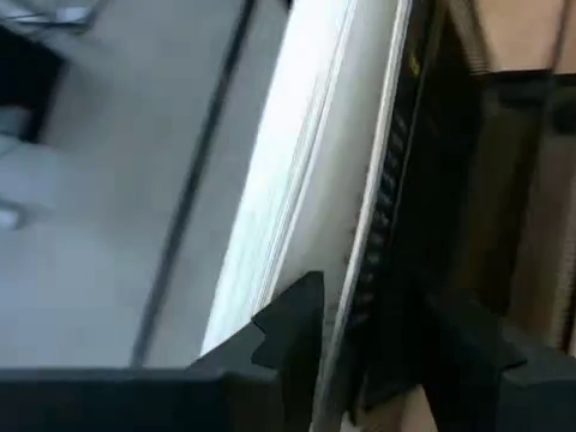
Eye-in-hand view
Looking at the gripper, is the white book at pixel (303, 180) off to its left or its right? My answer: left.
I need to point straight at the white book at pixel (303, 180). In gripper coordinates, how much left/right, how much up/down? Go 0.7 inches to the left and 1.2 inches up.
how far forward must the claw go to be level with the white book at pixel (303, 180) 0.2 inches.
